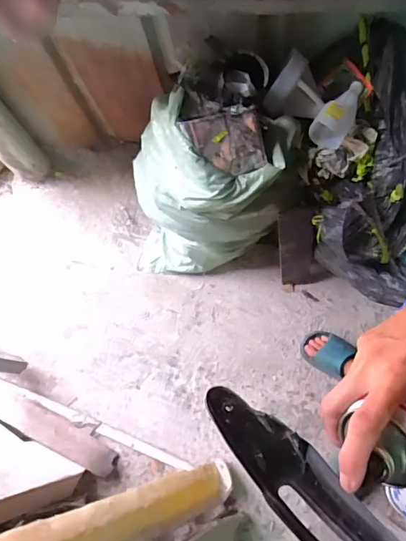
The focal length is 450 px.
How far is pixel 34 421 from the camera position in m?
1.41

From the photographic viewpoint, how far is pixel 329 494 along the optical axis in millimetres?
388

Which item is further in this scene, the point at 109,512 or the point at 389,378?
the point at 109,512

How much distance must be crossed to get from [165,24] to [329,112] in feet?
1.35

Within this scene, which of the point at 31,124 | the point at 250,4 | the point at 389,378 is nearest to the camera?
the point at 389,378

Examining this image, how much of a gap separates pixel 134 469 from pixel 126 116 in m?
1.08

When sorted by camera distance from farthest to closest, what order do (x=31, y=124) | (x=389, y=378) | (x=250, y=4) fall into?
(x=31, y=124)
(x=250, y=4)
(x=389, y=378)

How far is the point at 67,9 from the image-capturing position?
0.92 metres

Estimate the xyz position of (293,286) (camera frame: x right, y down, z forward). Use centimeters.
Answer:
(31.5, 5.1, 146.6)

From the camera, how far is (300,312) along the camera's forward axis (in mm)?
1450

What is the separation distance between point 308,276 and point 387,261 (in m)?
0.36

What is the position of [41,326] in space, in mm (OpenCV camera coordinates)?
(-494, 176, 1518)

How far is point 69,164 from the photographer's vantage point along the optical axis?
164.0 cm

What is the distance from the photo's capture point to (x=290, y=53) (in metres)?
1.06

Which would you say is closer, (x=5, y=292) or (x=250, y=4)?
(x=250, y=4)

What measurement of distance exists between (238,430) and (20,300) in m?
1.31

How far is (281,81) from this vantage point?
3.451 feet

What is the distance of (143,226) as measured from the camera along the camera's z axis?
1.58m

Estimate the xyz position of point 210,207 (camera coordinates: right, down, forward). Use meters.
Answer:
(0.028, -0.150, 1.064)

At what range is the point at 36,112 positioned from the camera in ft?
4.84

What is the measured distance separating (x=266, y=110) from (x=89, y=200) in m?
0.76

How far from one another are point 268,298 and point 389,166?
600 millimetres
